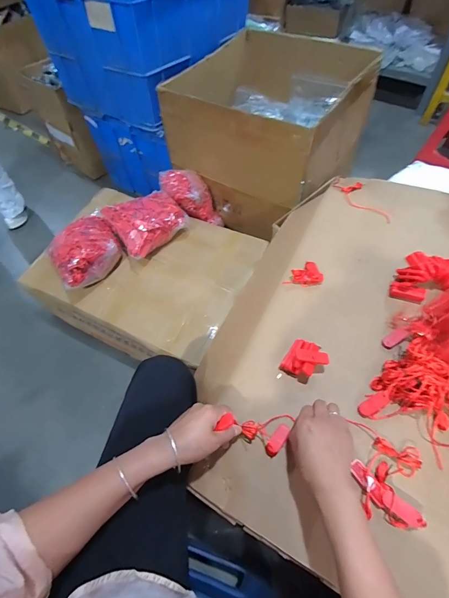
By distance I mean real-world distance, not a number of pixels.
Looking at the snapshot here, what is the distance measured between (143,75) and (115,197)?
39.8 centimetres

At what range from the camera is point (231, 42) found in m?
1.060

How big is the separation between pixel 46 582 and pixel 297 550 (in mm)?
310

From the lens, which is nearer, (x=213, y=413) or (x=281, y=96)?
(x=213, y=413)

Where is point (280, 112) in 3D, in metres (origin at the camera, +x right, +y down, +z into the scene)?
(0.241, -0.807, 1.307)

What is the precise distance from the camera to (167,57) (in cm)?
96.3

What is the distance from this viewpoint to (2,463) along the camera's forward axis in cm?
103.3

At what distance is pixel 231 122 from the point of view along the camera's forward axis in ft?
3.070

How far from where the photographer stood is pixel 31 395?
110.0 centimetres

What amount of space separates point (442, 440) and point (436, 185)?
0.835 m

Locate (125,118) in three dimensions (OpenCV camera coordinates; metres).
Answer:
(-0.360, -0.655, 1.093)

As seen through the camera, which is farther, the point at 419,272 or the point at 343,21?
the point at 343,21

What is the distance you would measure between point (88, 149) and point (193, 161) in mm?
678

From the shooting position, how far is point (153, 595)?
401 millimetres

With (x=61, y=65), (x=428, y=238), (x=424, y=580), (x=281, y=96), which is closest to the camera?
(x=424, y=580)

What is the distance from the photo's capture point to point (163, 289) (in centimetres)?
89.7

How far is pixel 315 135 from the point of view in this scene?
31.73 inches

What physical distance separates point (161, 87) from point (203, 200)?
35.6 cm

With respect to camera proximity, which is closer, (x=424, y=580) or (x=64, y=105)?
(x=424, y=580)

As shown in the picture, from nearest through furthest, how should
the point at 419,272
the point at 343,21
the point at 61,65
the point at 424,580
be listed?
the point at 424,580, the point at 419,272, the point at 61,65, the point at 343,21

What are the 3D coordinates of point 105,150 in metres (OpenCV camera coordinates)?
(-0.560, -0.701, 1.432)

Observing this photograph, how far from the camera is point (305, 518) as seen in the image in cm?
45.9

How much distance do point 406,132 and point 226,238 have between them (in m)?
1.511
